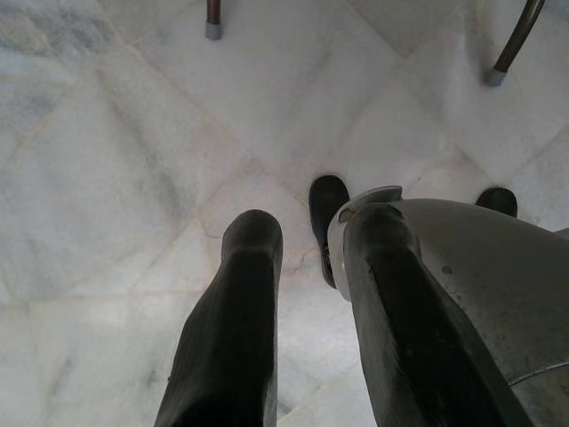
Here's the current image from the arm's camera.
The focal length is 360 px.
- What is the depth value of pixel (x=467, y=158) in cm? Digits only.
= 58.8
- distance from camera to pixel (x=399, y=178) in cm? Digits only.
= 59.1
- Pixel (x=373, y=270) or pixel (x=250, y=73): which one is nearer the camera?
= pixel (x=373, y=270)
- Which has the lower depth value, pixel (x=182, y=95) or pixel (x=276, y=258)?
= pixel (x=276, y=258)
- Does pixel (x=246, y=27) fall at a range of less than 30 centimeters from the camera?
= no
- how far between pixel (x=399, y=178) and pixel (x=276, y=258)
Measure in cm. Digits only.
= 54.0
